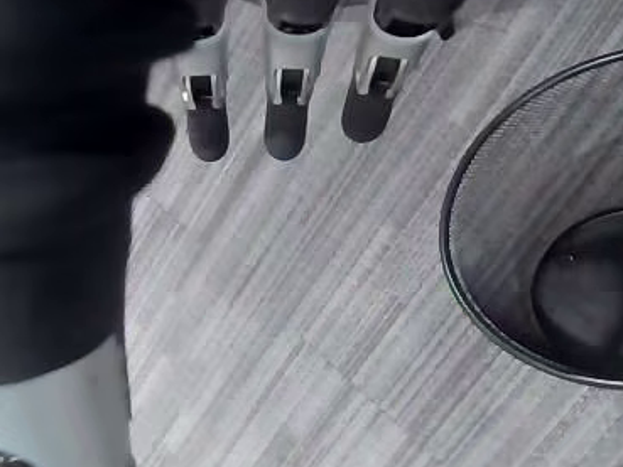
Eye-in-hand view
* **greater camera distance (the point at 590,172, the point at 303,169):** the point at 303,169
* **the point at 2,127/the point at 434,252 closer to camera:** the point at 2,127
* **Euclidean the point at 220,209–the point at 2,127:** 0.852 m
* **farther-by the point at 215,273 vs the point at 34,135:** 0.796 m
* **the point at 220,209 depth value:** 0.888 m
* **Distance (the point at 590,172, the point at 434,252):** 0.174 m
